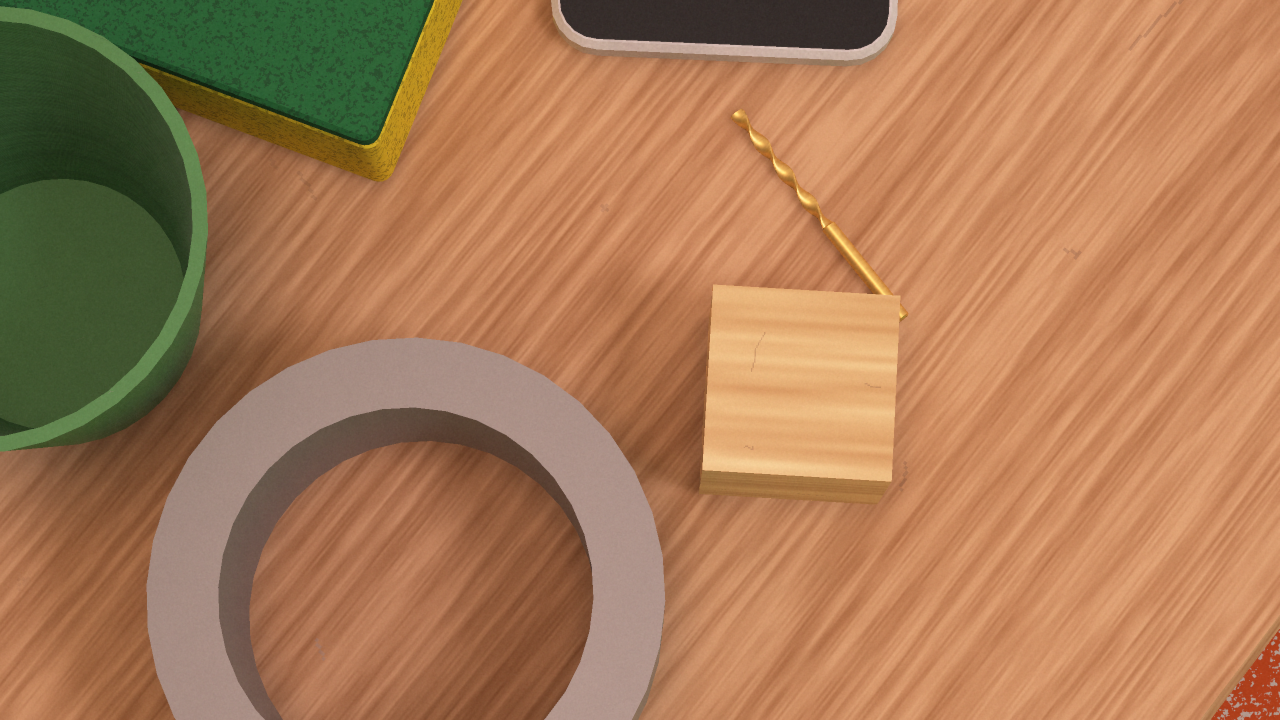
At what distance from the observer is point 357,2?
627 millimetres

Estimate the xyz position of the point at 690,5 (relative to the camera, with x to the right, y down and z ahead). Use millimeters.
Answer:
(11, -79, 661)

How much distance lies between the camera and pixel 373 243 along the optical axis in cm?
66.0

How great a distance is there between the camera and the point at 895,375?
2.018 feet

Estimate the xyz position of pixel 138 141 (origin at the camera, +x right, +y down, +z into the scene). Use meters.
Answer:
(-0.104, -0.045, 0.615)

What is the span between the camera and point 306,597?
2.121 ft

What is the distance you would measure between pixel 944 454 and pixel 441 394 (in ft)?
0.387

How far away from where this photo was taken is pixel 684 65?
66.7 centimetres

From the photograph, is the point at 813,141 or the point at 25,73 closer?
the point at 25,73

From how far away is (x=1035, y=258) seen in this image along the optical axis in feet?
2.163

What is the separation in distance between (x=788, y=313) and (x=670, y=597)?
0.237 ft

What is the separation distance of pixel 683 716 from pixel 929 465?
0.077 meters

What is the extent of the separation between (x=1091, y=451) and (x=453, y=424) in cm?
14.2

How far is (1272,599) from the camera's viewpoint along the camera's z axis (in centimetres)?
64.6

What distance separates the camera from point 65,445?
634 millimetres

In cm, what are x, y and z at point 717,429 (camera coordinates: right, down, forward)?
(1.6, 1.4, 61.3)

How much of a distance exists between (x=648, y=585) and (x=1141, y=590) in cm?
11.8

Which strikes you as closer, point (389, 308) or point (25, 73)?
point (25, 73)

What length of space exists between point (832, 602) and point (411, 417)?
10.3 centimetres

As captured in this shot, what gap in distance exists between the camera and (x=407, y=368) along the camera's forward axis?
606 millimetres
